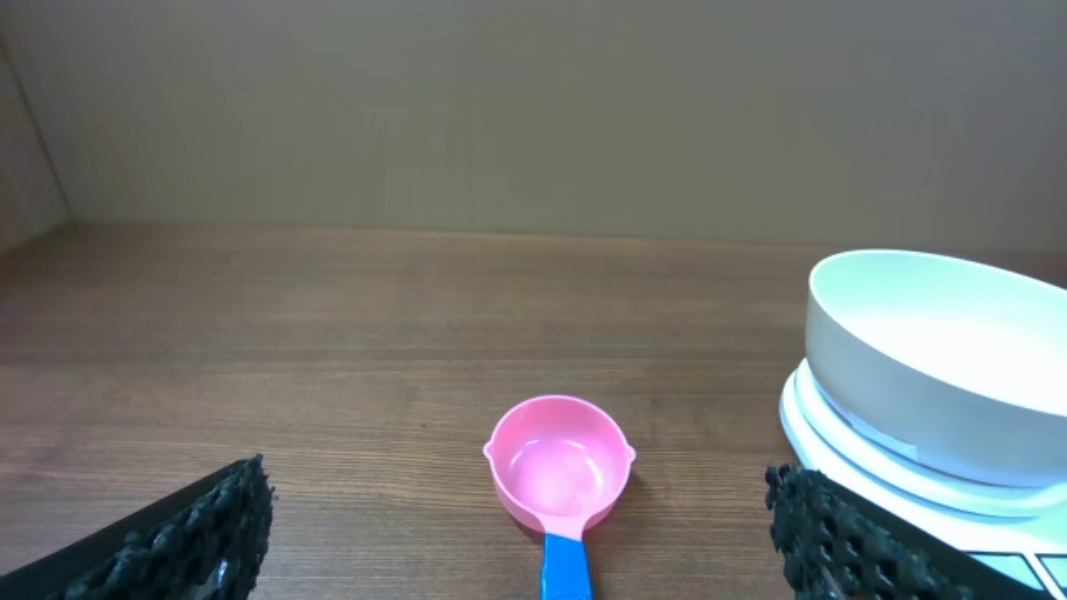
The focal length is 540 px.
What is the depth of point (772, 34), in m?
0.516
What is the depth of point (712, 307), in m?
0.492
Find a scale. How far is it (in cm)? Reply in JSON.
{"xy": [1002, 522], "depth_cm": 26.7}
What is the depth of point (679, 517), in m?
0.293
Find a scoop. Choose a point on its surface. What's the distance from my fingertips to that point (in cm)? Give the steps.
Where the fingertips would meet: pixel (528, 493), depth ≈ 9.5 cm
Scoop: pixel (561, 455), depth ≈ 32.0 cm
Forward = object depth − fingertip depth = 32.0 − 9.5 = 22.5 cm
Right of the fingertips ≈ 1.7 cm
Down from the fingertips ≈ 5.7 cm
Total distance = √(forward² + right² + down²) = √(22.5² + 1.7² + 5.7²) = 23.3 cm
